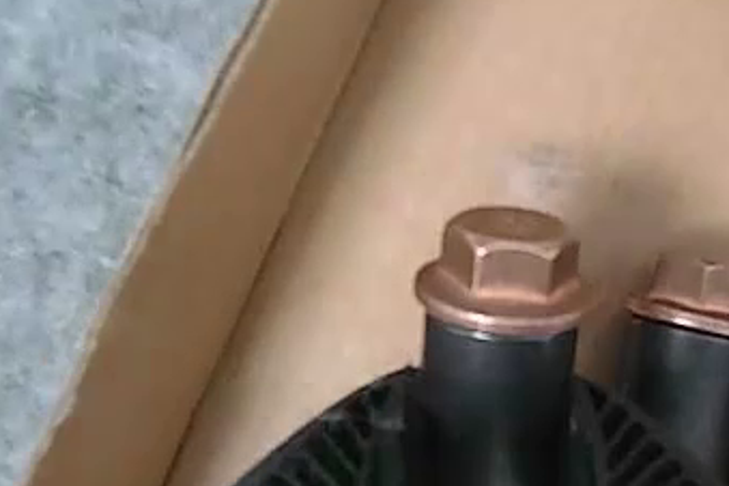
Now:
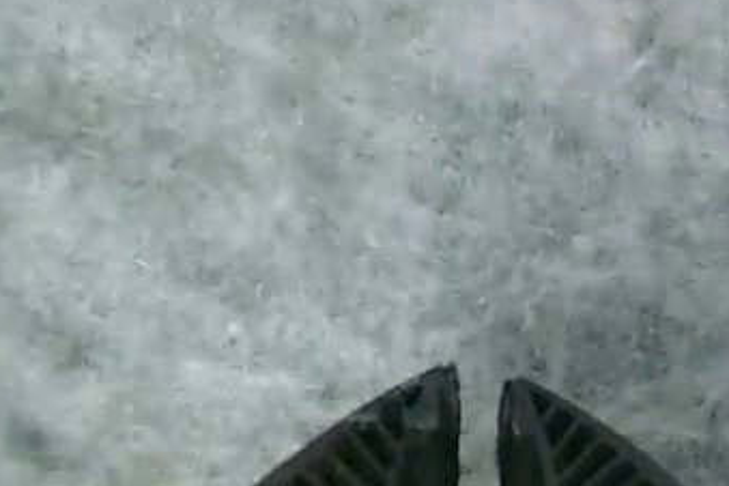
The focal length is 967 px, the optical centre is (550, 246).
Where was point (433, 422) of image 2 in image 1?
on the gripper
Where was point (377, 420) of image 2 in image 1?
on the gripper
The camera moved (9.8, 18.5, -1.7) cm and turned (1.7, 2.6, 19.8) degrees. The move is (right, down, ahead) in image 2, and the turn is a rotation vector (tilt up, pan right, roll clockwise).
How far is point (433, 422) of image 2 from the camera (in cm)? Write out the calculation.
Same point in image 1: it moves with the camera, so can't triangulate
Estimated depth ≈ 11.4 cm
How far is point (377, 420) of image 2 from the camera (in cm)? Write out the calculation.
Same point in image 1: it moves with the camera, so can't triangulate
Estimated depth ≈ 11.5 cm
